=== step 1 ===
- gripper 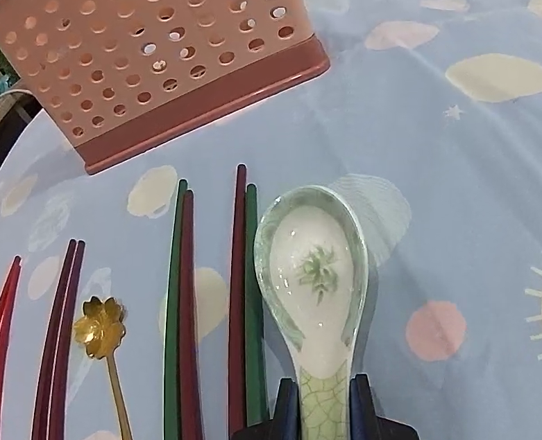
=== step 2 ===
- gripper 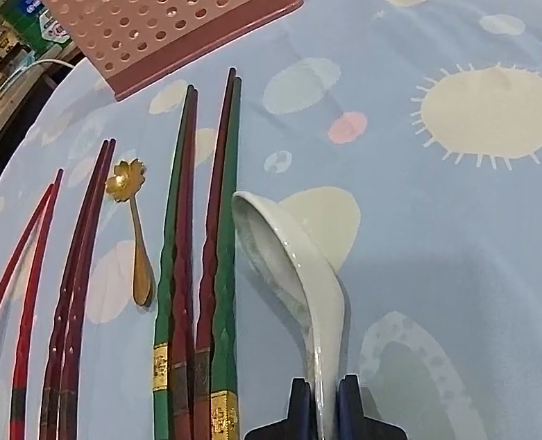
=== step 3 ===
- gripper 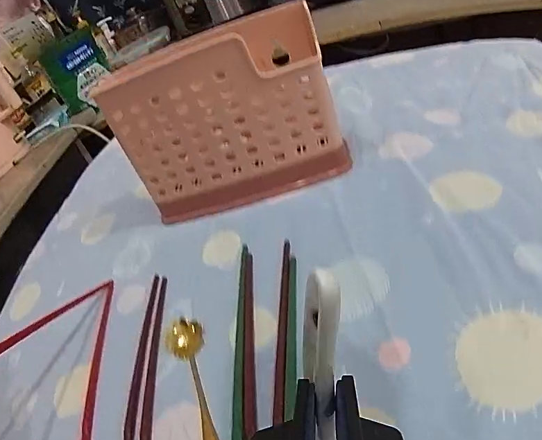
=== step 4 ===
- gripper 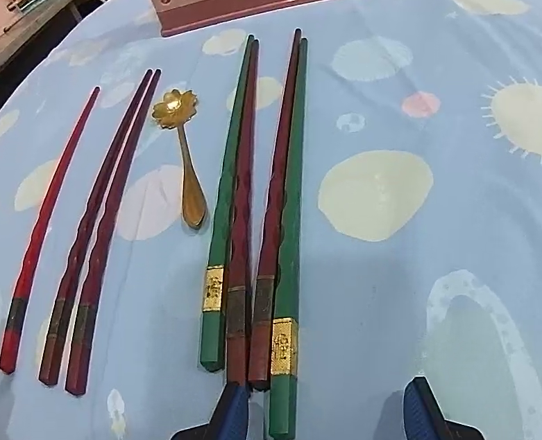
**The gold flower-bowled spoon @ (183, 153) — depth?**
23 cm

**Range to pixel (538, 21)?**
22 cm

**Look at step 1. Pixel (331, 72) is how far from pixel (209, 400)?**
19 cm

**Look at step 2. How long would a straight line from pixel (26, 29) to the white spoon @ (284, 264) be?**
88 cm

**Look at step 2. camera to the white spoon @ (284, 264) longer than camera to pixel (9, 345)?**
No

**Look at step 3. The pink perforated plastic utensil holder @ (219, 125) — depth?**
34 cm

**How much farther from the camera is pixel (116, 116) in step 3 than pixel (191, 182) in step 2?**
12 cm

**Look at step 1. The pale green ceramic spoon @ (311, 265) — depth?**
14 cm

